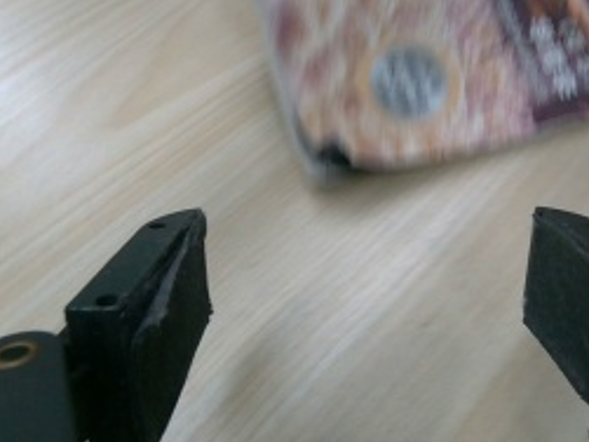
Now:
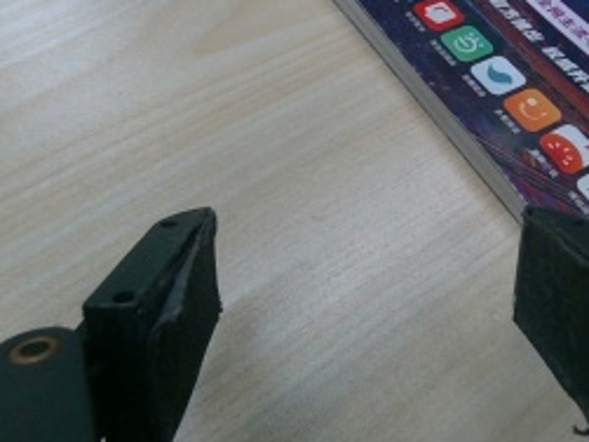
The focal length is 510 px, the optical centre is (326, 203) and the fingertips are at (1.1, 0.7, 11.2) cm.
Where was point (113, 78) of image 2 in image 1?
[37, 165]
